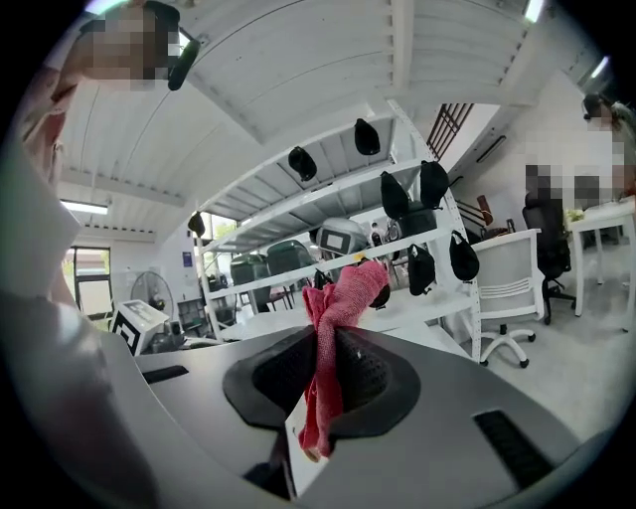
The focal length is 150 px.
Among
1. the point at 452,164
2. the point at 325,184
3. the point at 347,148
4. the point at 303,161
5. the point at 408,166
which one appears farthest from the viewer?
the point at 452,164

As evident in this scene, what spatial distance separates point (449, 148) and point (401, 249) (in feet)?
14.175

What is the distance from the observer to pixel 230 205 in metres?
1.347

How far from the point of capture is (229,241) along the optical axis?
1.124 metres

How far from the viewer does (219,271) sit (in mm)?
4427

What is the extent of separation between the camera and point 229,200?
1253 mm

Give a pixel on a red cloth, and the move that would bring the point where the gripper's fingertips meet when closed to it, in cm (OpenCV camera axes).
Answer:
(325,349), offset (0.7, 1.5, -1.1)

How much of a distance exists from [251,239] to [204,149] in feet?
5.121

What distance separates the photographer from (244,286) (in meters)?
0.984

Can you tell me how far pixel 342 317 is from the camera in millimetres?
101

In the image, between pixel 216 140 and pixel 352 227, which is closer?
pixel 352 227

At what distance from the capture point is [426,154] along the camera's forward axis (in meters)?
0.687

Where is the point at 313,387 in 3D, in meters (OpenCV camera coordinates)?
(-0.009, 0.100, 0.090)

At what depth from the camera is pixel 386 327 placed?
0.677 m

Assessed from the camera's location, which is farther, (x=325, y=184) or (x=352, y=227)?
(x=325, y=184)

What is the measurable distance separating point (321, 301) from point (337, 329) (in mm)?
23

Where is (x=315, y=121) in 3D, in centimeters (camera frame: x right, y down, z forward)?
(-11.5, -156.0, 144.4)

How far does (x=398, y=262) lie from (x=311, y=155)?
8.923ft
